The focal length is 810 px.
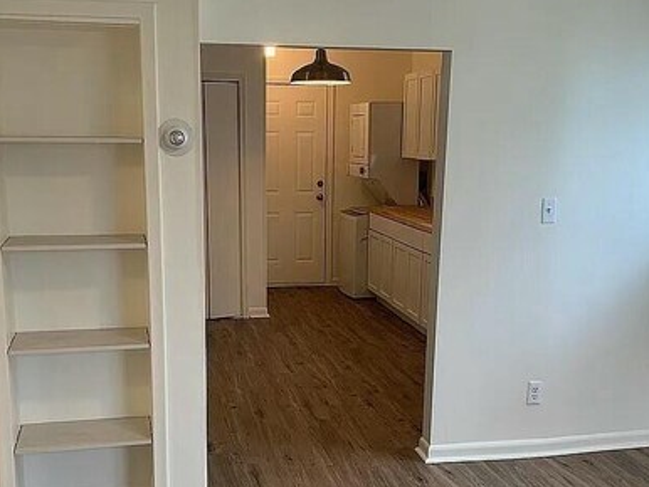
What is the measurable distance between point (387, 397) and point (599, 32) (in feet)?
7.86

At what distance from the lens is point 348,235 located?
8.07m

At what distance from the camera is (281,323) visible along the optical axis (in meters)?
6.91

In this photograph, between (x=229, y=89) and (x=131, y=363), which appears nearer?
(x=131, y=363)

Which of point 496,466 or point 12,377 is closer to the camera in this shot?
point 12,377

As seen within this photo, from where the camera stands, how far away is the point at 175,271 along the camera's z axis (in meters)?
3.12

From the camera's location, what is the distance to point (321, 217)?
8.47 m

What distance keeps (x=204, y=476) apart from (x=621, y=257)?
2.30m

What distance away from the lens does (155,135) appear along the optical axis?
3.00m

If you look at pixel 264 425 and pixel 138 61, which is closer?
pixel 138 61

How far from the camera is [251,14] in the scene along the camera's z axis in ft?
11.3

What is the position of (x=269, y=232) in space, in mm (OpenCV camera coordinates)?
(-570, -108, 8377)

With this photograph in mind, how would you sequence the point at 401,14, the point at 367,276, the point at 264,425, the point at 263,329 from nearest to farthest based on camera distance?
1. the point at 401,14
2. the point at 264,425
3. the point at 263,329
4. the point at 367,276

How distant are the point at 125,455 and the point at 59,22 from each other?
1794mm

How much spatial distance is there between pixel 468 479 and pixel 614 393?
3.16ft

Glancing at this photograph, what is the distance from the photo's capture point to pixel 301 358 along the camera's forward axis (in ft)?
19.1

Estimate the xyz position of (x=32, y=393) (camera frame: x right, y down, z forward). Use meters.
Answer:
(-1.22, 0.63, 3.30)

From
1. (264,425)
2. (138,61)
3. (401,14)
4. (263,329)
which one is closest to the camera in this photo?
(138,61)

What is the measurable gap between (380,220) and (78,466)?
4487 millimetres

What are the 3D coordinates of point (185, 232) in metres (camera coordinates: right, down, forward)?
(-0.54, -0.04, 3.10)

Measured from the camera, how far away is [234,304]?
7086 millimetres

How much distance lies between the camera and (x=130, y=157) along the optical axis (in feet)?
10.7

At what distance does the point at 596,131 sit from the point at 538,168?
33 cm
